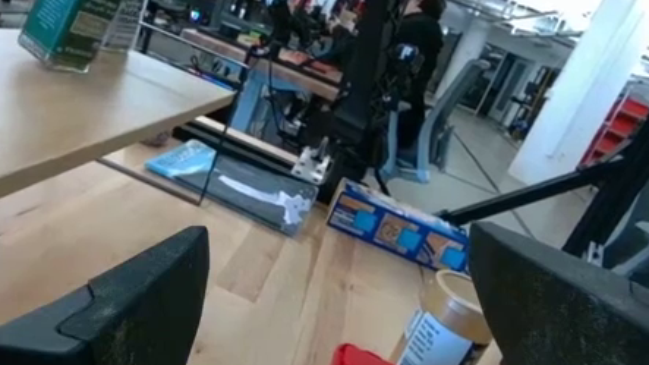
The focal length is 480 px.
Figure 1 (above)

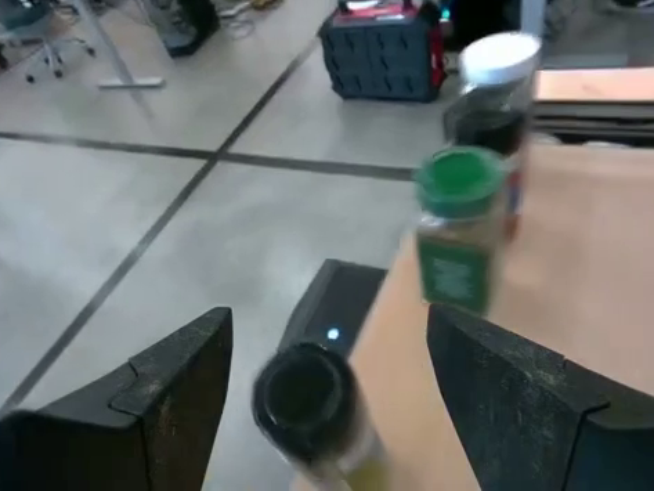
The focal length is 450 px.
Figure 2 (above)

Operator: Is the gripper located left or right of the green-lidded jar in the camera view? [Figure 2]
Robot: left
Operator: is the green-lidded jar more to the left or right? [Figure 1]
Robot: left
